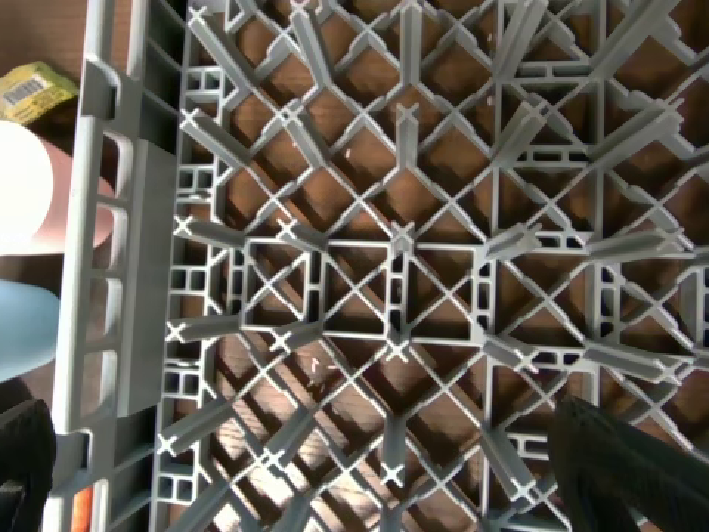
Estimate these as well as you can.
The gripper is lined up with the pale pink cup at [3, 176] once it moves 17.0 centimetres left and 0.5 centimetres up.
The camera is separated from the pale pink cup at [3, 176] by 26.6 centimetres.
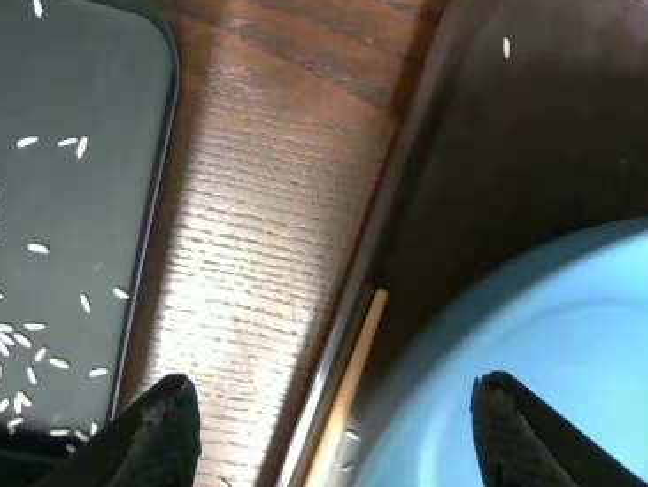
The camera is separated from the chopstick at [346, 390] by 21.6 centimetres.
